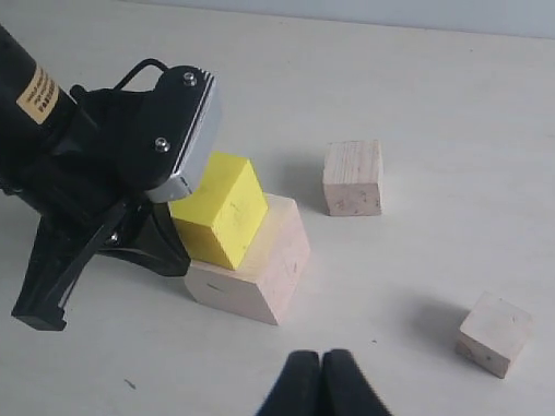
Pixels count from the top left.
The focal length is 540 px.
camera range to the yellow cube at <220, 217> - 35.9 centimetres
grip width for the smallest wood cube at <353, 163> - 5.0 centimetres
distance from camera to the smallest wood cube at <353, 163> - 47.7 centimetres
